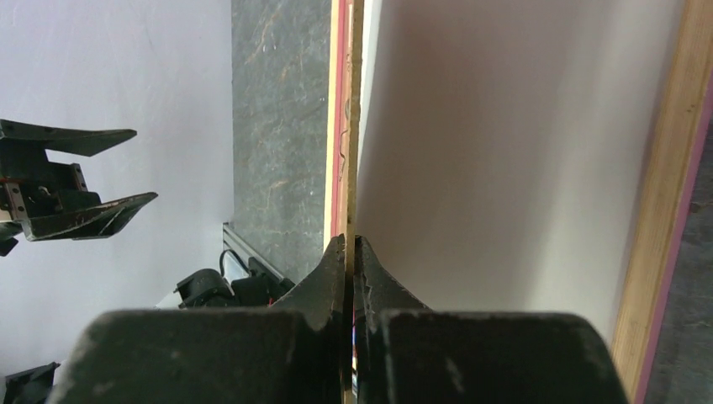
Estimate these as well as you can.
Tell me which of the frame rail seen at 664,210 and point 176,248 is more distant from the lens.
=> Point 176,248.
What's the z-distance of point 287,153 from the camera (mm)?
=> 578 millimetres.
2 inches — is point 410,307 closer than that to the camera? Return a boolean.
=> False
